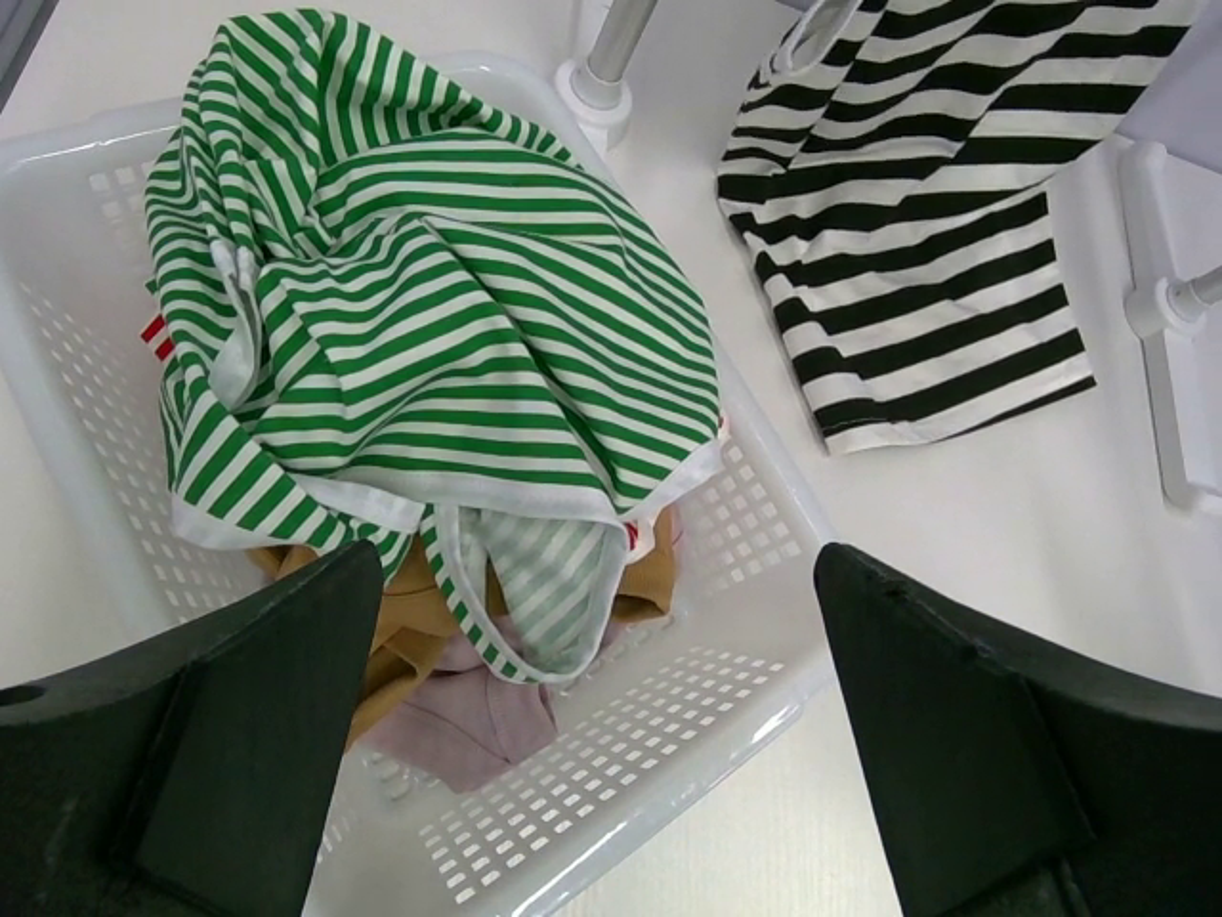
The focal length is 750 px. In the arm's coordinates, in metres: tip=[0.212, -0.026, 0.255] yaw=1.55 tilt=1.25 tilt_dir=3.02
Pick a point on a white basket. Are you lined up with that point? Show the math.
White basket: at (684, 698)
Spot straight below the gripper: (491, 648)
Error right in the image ~ 0.095 m
Error up in the image ~ -0.012 m
Image right, in the arm's axes = (cos(yaw), sin(yaw)) = (cos(1.55), sin(1.55)) = (0.021, 1.000)
Image up, in the arm's axes = (-sin(yaw), cos(yaw)) = (-1.000, 0.021)
Move = error right * image right + error up * image up = 0.095 * (0.021, 1.000) + (-0.012) * (-1.000, 0.021) = (0.014, 0.095) m
Goal = tip + move = (0.212, -0.026) + (0.014, 0.095) = (0.226, 0.069) m
Distance to move = sqrt(0.014**2 + 0.095**2) = 0.096 m
Lined up (within 0.02 m)? 0.096 >= 0.02, so no
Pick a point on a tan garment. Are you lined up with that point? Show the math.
Tan garment: at (413, 629)
Spot straight below the gripper: (491, 648)
Error right in the image ~ -0.027 m
Error up in the image ~ 0.010 m
Image right, in the arm's axes = (cos(yaw), sin(yaw)) = (cos(1.55), sin(1.55)) = (0.021, 1.000)
Image up, in the arm's axes = (-sin(yaw), cos(yaw)) = (-1.000, 0.021)
Move = error right * image right + error up * image up = -0.027 * (0.021, 1.000) + 0.010 * (-1.000, 0.021) = (-0.011, -0.027) m
Goal = tip + move = (0.212, -0.026) + (-0.011, -0.027) = (0.201, -0.053) m
Distance to move = sqrt((-0.011)**2 + (-0.027)**2) = 0.029 m
Lined up (within 0.02 m)? 0.029 >= 0.02, so no
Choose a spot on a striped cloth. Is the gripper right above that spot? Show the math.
Striped cloth: at (440, 339)
Spot straight below the gripper: (491, 648)
Error right in the image ~ -0.033 m
Error up in the image ~ 0.093 m
Image right, in the arm's axes = (cos(yaw), sin(yaw)) = (cos(1.55), sin(1.55)) = (0.021, 1.000)
Image up, in the arm's axes = (-sin(yaw), cos(yaw)) = (-1.000, 0.021)
Move = error right * image right + error up * image up = -0.033 * (0.021, 1.000) + 0.093 * (-1.000, 0.021) = (-0.094, -0.031) m
Goal = tip + move = (0.212, -0.026) + (-0.094, -0.031) = (0.118, -0.057) m
Distance to move = sqrt((-0.094)**2 + (-0.031)**2) = 0.099 m
Lined up (within 0.02 m)? 0.099 >= 0.02, so no
